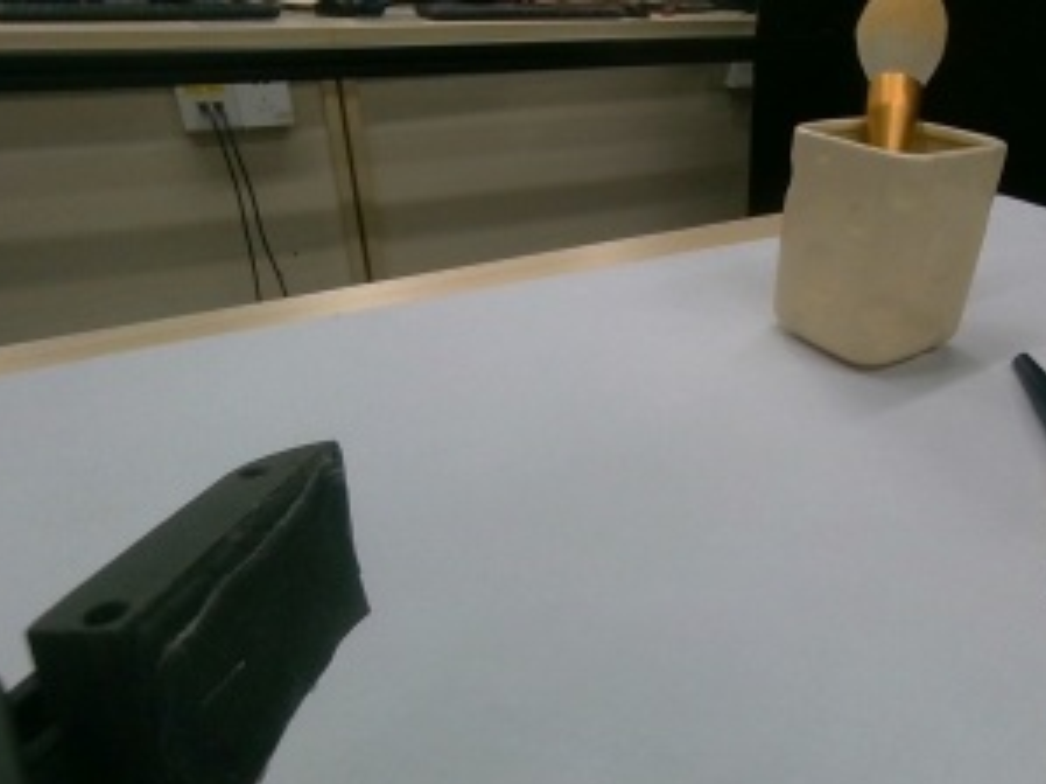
- Teleop here, how wide is the cream square cup so I can set the jaws? In cm, please. Return JSON.
- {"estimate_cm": 9.8}
- Along the viewing direction, how far away is the gold ferrule at [893, 92]? In cm, please. Return JSON.
- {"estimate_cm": 38.5}
- How far does the camera sit from the cream square cup? In cm, please. Return JSON.
- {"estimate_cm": 34.2}
- Tell me the distance between the gold ferrule at [893, 92] and the cream square cup at [883, 208]. In cm, please. Return JSON.
- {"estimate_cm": 8.5}
